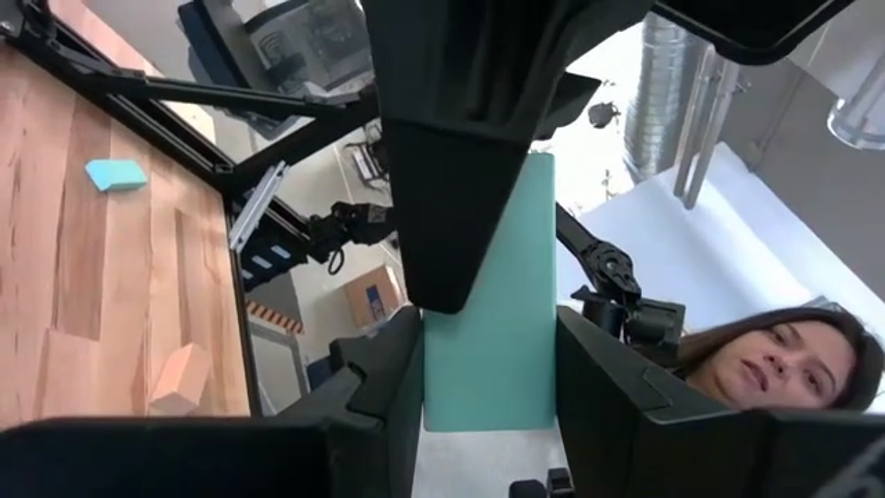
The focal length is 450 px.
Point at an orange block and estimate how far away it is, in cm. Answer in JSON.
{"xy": [180, 386], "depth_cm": 40.5}
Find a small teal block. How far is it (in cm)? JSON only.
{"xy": [115, 173], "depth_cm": 47.9}
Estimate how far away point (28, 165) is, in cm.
39.9
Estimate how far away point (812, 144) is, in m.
2.737
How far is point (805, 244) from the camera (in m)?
3.051
